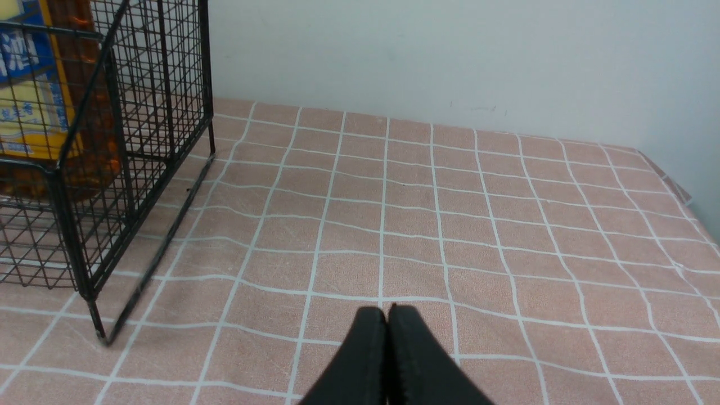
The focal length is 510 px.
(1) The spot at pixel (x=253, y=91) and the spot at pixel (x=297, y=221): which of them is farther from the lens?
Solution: spot at pixel (x=253, y=91)
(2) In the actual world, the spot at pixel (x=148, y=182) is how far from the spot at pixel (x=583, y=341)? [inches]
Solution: 13.1
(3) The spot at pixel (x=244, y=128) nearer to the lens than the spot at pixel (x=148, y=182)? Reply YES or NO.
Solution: NO
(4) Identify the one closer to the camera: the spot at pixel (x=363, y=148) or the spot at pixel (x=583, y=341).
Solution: spot at pixel (x=583, y=341)
